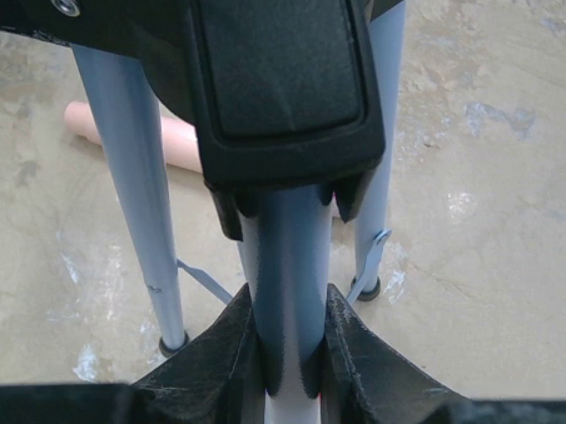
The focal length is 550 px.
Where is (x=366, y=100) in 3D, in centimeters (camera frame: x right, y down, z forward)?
(1.1, -1.4, 7.1)

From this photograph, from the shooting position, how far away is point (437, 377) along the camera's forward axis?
0.345 metres

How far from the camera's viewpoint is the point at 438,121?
16.97 inches

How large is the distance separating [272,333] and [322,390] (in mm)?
18

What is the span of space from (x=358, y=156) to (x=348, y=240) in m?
0.320

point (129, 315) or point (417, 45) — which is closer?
point (129, 315)

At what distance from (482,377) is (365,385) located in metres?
0.301

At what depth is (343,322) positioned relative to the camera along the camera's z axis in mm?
110

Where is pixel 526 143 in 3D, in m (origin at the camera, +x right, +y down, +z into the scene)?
(0.191, -0.054, 0.421)

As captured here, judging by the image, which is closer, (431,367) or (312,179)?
(312,179)

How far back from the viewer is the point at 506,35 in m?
0.469

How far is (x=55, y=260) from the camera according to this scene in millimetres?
387

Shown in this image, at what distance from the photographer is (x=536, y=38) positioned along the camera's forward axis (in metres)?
0.468

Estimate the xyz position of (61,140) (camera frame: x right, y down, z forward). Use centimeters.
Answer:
(-17.3, -5.6, 43.1)

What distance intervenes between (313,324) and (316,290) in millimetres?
11

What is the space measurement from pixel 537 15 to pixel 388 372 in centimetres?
48.9

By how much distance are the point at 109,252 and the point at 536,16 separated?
412 millimetres

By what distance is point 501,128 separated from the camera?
42.7cm

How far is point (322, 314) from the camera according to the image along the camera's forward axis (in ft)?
0.346

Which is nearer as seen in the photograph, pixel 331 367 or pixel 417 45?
pixel 331 367

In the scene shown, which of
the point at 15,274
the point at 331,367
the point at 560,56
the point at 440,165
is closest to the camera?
the point at 331,367

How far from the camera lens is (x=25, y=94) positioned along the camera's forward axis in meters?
0.452

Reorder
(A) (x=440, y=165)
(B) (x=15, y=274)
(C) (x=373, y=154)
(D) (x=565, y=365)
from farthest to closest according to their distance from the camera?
(A) (x=440, y=165), (B) (x=15, y=274), (D) (x=565, y=365), (C) (x=373, y=154)
